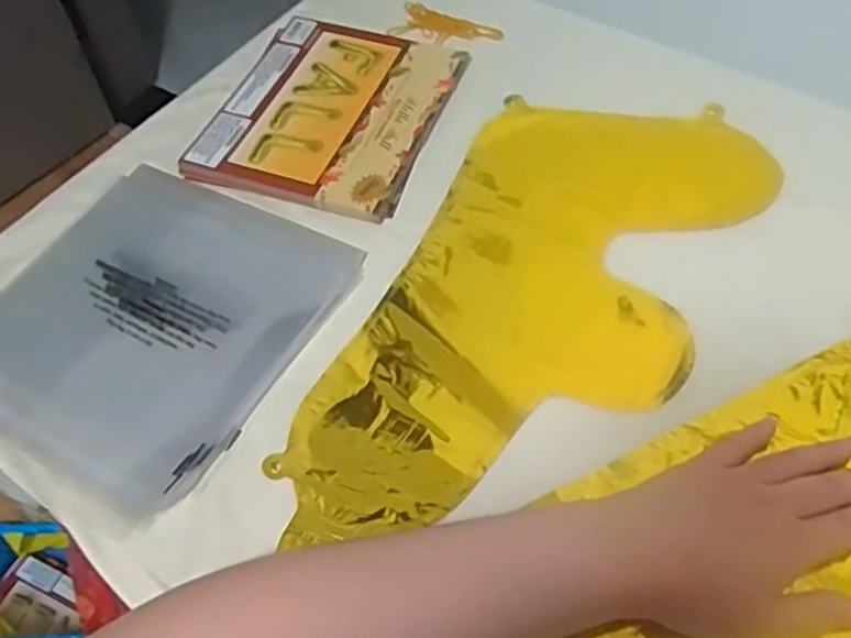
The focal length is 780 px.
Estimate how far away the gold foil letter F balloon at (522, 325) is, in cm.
50.5
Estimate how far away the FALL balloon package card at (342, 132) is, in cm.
61.8
